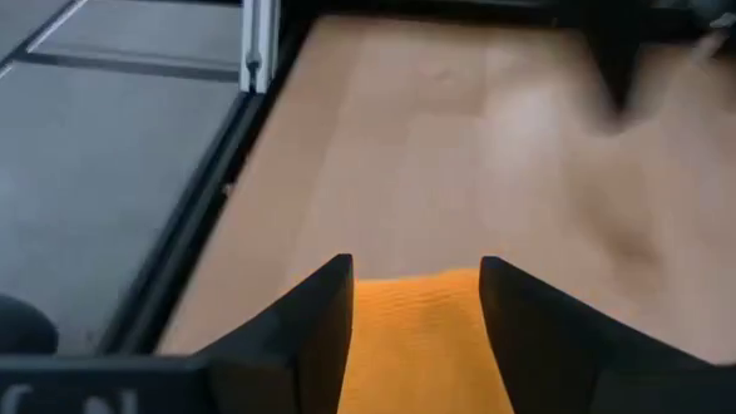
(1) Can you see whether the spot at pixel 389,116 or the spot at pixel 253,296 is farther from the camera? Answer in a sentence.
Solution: The spot at pixel 389,116 is deeper.
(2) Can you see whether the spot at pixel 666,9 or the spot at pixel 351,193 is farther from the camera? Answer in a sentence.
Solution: The spot at pixel 666,9 is deeper.
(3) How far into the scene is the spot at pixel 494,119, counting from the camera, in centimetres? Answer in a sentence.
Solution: The camera is 25.8 cm from the spot at pixel 494,119.
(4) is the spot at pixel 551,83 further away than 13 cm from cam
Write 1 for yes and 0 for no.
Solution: 1
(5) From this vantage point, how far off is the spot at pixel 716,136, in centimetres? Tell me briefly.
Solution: Looks like 24.4 cm.
